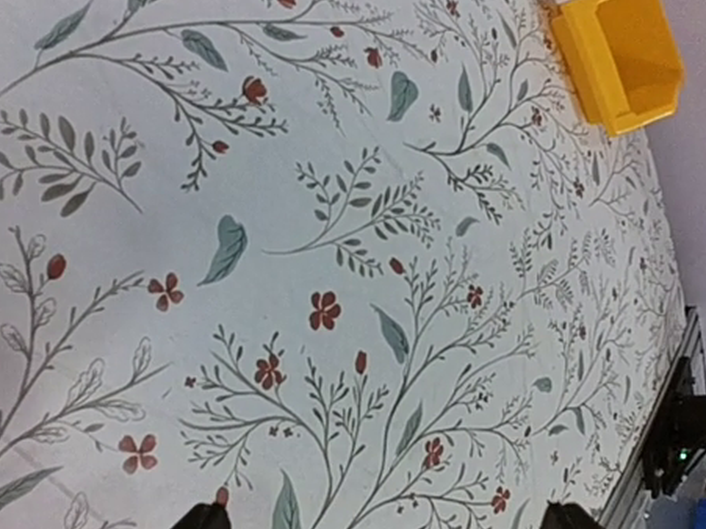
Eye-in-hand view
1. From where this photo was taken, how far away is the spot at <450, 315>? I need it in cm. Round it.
It's 27 centimeters away.
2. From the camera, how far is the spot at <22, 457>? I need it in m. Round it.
It's about 0.13 meters away.
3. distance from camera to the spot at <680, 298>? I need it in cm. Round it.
Approximately 60 centimeters.
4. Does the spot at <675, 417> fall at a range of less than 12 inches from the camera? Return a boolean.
false
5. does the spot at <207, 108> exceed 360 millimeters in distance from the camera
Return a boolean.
false
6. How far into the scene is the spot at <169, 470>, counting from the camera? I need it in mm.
Estimated at 165 millimeters.
